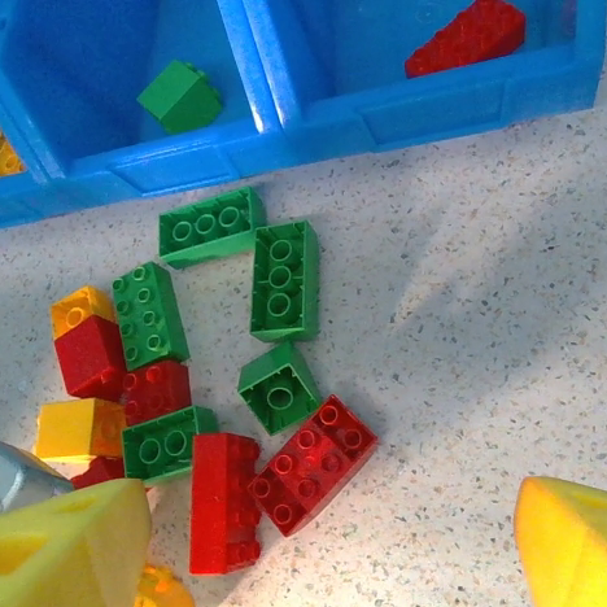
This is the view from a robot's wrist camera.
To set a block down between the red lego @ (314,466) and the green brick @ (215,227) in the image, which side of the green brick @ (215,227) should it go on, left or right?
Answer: Right.
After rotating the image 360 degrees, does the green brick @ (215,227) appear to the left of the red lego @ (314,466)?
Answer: Yes.
